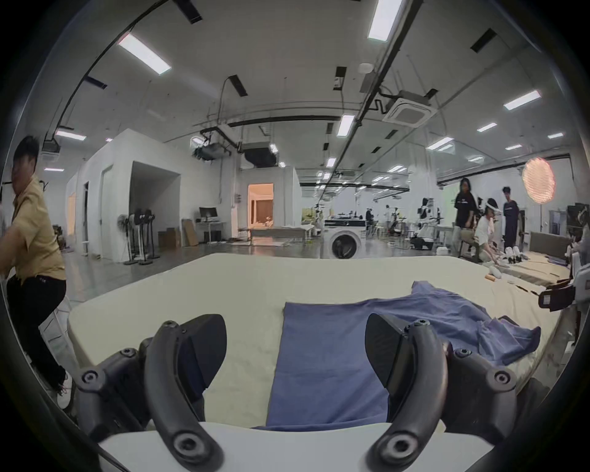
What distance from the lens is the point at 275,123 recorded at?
693.6 cm

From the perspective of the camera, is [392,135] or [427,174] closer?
[427,174]

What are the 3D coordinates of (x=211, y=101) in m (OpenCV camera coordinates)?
(-3.143, -5.044, 4.734)

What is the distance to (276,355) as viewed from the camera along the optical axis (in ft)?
1.01

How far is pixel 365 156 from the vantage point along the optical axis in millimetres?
8990

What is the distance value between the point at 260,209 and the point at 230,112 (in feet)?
14.65

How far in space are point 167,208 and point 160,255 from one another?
1935mm

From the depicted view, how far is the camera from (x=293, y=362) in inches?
11.34

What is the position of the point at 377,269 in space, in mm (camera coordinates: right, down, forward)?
(465, 186, 913)

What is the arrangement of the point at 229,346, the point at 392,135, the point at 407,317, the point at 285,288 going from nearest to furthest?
the point at 229,346 < the point at 407,317 < the point at 285,288 < the point at 392,135

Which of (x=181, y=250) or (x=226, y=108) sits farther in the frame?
(x=226, y=108)

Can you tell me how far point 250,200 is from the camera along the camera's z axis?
291.88 inches

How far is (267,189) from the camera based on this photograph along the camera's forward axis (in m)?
7.41

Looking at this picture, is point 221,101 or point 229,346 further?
point 221,101

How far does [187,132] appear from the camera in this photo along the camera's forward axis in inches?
248.73

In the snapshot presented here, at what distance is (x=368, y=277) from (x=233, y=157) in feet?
23.87

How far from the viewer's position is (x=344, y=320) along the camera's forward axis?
0.43m

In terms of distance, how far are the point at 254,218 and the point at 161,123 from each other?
6.44 meters

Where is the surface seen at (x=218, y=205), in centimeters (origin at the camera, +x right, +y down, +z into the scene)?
(-314.4, -124.8, 655.6)

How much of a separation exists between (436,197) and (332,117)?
5537 millimetres

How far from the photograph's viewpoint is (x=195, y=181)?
5.33m

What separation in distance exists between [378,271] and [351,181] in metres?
8.94

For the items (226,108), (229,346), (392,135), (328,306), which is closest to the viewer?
(229,346)
